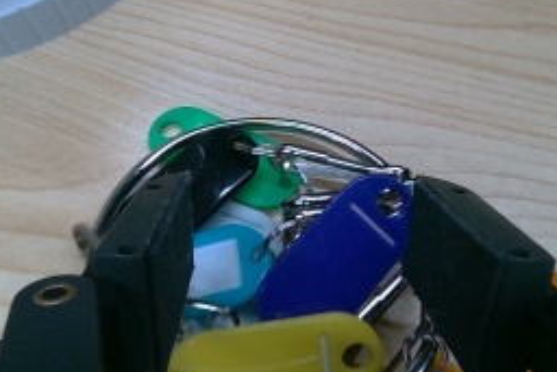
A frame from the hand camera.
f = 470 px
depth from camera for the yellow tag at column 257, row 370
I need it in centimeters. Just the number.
10.1

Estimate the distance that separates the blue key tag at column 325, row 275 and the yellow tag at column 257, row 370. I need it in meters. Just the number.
0.026

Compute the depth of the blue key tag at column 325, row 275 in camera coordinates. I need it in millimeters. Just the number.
110

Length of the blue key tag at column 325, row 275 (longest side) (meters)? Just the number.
0.040

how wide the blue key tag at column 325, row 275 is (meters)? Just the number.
0.020

